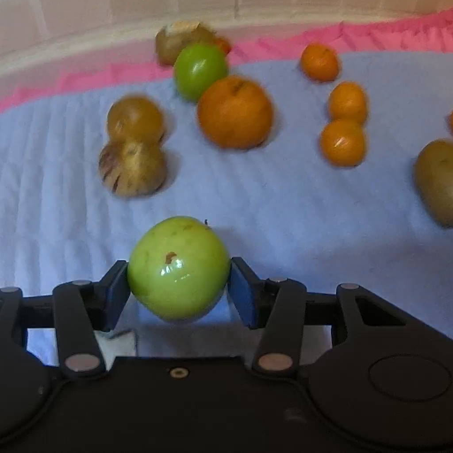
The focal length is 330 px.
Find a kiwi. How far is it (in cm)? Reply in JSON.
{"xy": [131, 168], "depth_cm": 19.6}
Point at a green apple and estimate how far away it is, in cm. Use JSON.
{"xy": [180, 264], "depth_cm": 12.1}
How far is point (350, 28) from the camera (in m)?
0.35
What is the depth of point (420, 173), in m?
0.20
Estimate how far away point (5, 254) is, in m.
0.18
